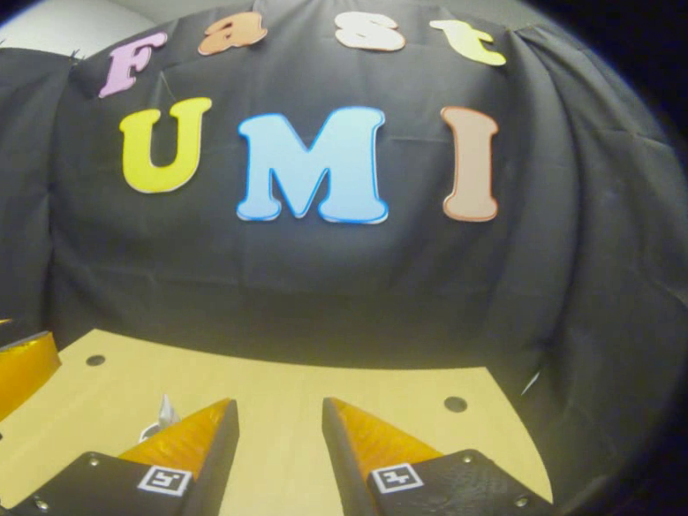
Question: Between pixel 170,312 and pixel 233,346, how far is it? [millimeters]
Answer: Taking depth into account, pixel 233,346 and pixel 170,312 are 213 mm apart.

Question: I'm wondering how far pixel 90,342 is from the desktop at 281,380. [millimeters]
Answer: distance from the desktop at 281,380 to pixel 90,342 is roughly 560 mm

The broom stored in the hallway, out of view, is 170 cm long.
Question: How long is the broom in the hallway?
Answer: The broom in the hallway is 170 cm long.

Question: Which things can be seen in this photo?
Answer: Colourful letters, black curtain, light wooden table, gripper fingers, small shiny object

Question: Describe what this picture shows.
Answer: A gripper with black and orange fingers reaches over a light wooden table in front of a black curtain decorated with colourful letters.

Question: Checking: how far is the desktop at 281,380 from my camera right now? [millimeters]
Answer: The desktop at 281,380 lies at roughly 554 mm from the camera.

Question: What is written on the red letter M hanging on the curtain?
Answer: The letter M is blue, not red, and nothing is written on it.

